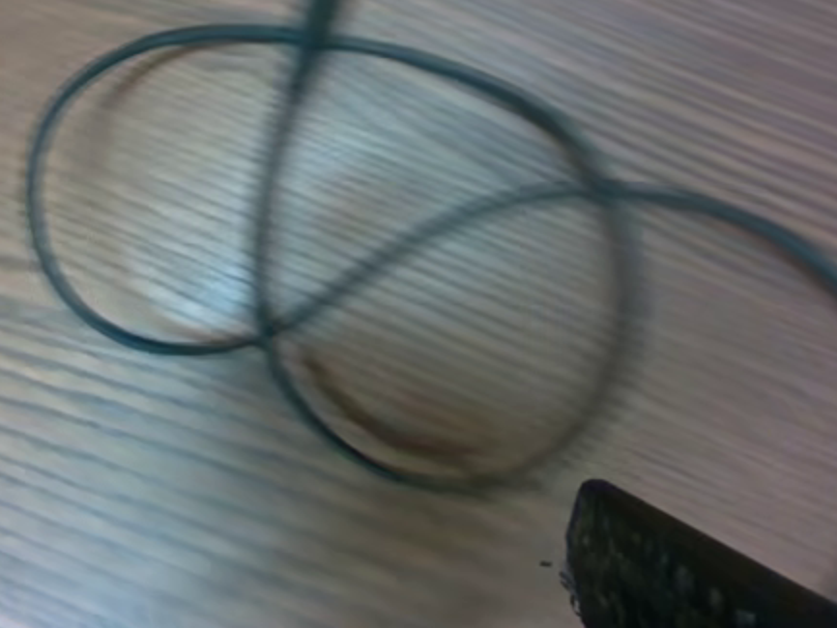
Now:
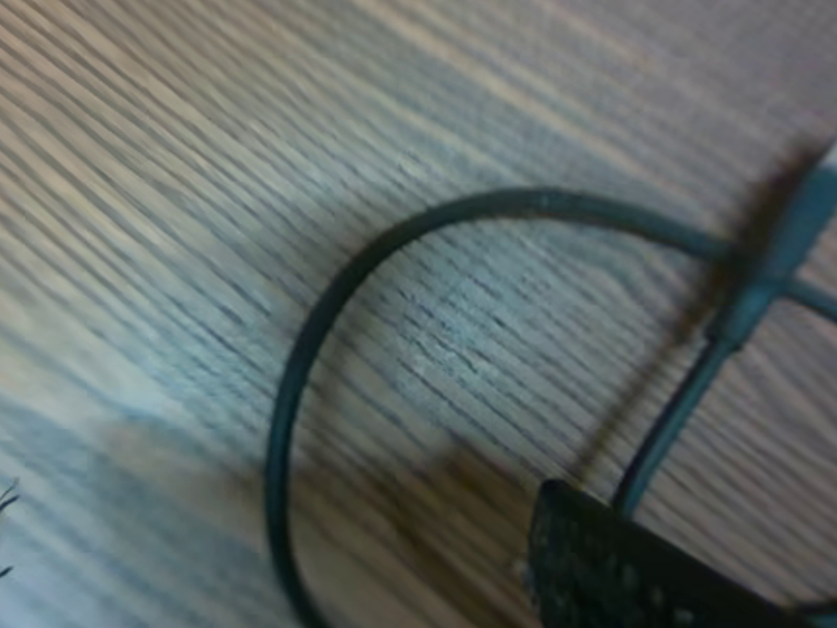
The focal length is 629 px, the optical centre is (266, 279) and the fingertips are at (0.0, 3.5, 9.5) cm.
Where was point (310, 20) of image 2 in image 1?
out of view
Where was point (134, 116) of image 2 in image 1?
out of view
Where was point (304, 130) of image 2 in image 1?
[39, 45]
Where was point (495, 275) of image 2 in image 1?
[179, 97]
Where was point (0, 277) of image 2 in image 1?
out of view
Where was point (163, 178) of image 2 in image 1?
out of view
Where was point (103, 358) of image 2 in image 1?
out of view
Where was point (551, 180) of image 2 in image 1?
[191, 23]
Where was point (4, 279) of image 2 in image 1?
out of view
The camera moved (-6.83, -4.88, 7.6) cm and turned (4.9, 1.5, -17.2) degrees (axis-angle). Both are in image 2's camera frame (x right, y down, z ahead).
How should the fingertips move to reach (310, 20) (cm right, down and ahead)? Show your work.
Match in image 1: out of view, so can't triangulate
Depth by eye ~ 14.6 cm
Right of the camera = (x - centre x) * depth / focal length = (310 - 266) * 14.6 / 629 = 1.0 cm
Down from the camera = (y - centre y) * depth / focal length = (20 - 279) * 14.6 / 629 = -6.0 cm
From the fingertips = (right, down, depth) - fingertips = (1.0, -6.0, 14.6) - (0.0, 3.5, 9.5) = (1.0, -9.5, 5.1) cm
Would closing now pinch that exact spot? no
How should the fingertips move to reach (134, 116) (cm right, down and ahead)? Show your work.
Match in image 1: out of view, so can't triangulate
Depth by eye ~ 14.8 cm
Right of the camera = (x - centre x) * depth / focal length = (134 - 266) * 14.8 / 629 = -3.1 cm
Down from the camera = (y - centre y) * depth / focal length = (116 - 279) * 14.8 / 629 = -3.8 cm
From the fingertips = (right, down, depth) - fingertips = (-3.1, -3.8, 14.8) - (0.0, 3.5, 9.5) = (-3.1, -7.3, 5.3) cm
Would closing now pinch that exact spot? no
